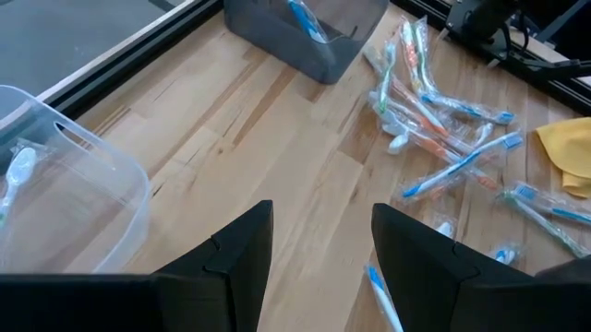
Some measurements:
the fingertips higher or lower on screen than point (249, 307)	Higher.
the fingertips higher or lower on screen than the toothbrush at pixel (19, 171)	Lower.
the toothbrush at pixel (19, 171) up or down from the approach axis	Down.
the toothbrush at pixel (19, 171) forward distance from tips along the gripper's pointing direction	0.111 m.
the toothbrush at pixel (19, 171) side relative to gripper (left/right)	Left.
